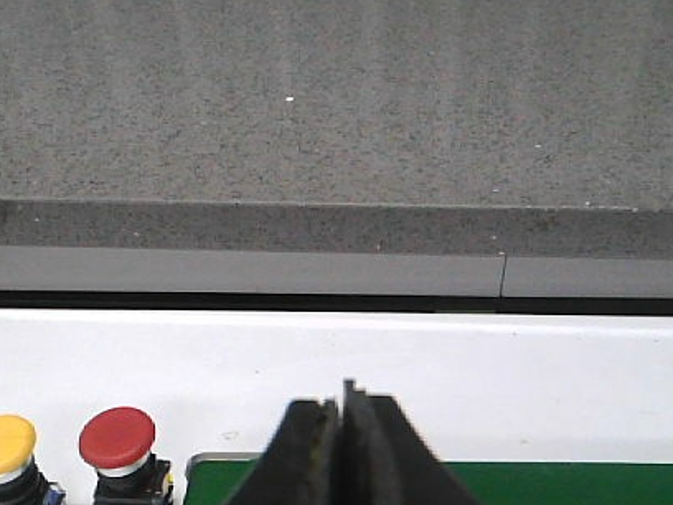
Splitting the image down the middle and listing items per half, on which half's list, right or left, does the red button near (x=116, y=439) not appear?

Right

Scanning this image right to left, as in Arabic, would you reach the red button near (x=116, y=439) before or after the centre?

After

